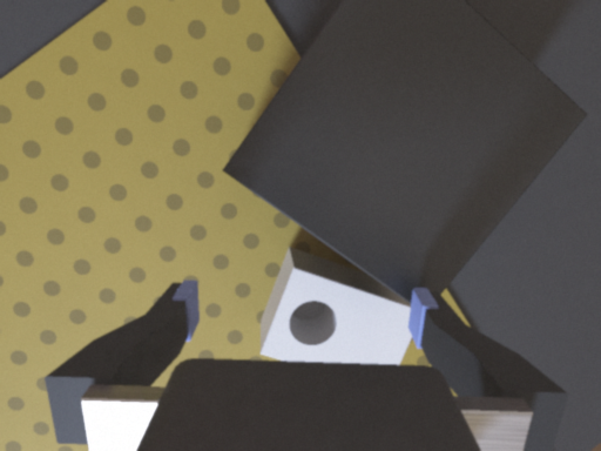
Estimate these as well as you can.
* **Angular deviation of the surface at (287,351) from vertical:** 90°
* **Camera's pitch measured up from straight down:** 13°
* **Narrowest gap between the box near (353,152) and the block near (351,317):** 0.5 centimeters
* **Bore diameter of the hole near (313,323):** 2.4 centimeters
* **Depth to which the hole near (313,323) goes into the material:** 3.1 centimeters
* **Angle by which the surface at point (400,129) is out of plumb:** 90°
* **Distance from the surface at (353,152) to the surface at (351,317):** 8.6 centimeters
